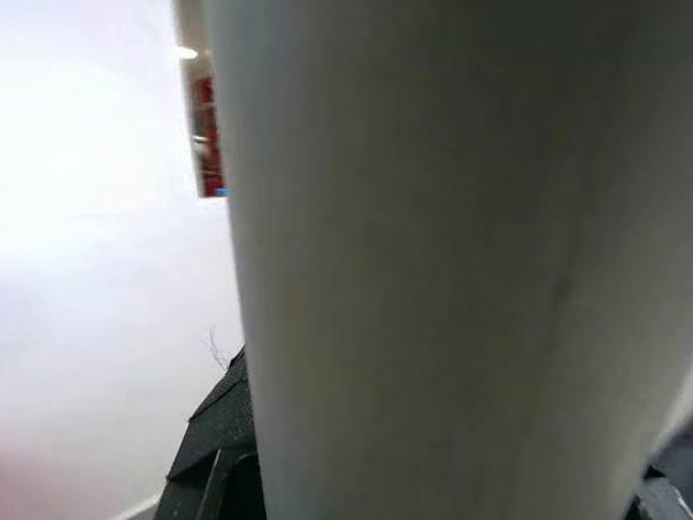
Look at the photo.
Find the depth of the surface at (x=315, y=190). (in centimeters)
4.6 centimeters
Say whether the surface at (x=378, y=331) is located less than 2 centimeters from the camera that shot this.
nope
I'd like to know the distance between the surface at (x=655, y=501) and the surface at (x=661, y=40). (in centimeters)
5.8 centimeters
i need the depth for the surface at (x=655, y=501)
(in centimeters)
6.3 centimeters
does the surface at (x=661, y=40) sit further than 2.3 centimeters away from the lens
yep
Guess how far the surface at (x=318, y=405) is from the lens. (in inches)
2.2 inches
